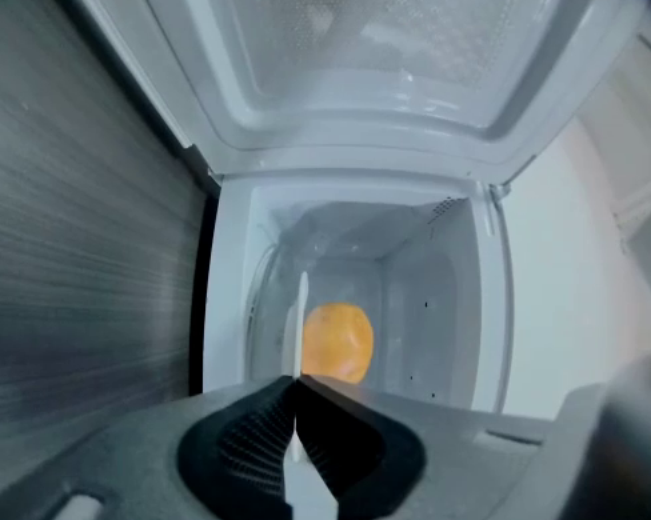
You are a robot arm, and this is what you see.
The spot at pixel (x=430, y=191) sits 6.0 inches from the camera.
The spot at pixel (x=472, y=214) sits 5.7 inches from the camera.
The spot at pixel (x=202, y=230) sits 5.8 inches from the camera.
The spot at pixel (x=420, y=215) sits 7.5 inches from the camera.
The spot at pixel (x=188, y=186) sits 5.0 inches from the camera.
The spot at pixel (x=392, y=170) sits 5.4 inches from the camera.
